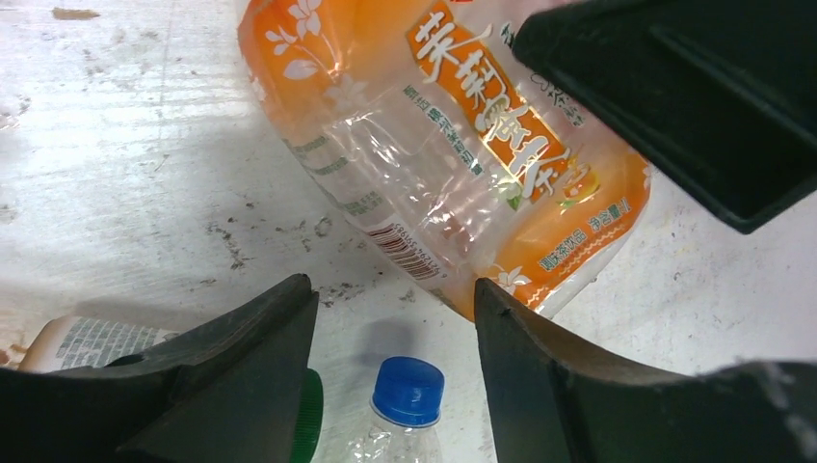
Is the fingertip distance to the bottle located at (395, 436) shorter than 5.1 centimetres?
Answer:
no
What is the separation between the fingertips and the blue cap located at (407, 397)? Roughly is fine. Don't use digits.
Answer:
six centimetres
